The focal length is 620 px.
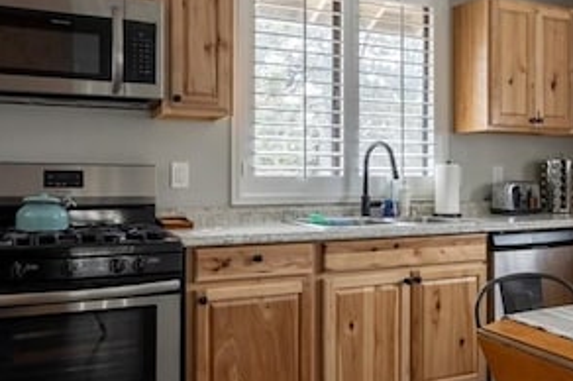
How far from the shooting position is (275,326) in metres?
2.69

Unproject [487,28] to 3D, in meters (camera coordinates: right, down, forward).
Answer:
(1.19, -0.95, 3.50)

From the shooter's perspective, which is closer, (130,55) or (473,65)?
(130,55)

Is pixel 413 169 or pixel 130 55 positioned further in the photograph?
pixel 413 169

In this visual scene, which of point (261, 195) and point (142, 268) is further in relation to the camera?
point (261, 195)

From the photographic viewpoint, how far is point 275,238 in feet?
8.72

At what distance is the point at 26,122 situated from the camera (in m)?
2.92

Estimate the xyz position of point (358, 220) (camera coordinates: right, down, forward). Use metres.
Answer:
(0.38, 0.16, 3.22)

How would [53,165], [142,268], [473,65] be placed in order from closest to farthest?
[142,268] → [53,165] → [473,65]

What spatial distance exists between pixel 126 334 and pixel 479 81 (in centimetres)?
238

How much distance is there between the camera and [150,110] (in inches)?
121

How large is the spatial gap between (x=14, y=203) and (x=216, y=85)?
1.00 meters

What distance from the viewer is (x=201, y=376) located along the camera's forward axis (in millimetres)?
2571

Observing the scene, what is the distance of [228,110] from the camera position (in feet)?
9.59

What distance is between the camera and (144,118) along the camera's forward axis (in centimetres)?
310

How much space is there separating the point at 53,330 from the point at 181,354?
0.48m

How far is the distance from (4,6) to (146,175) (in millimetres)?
918

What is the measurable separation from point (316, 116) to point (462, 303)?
4.14 feet

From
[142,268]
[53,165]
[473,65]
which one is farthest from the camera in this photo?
[473,65]

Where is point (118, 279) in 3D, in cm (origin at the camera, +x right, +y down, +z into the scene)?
(-61, 33, 240)

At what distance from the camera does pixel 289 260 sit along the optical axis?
2.71 meters

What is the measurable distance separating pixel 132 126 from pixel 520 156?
8.18ft

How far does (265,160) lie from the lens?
10.9ft
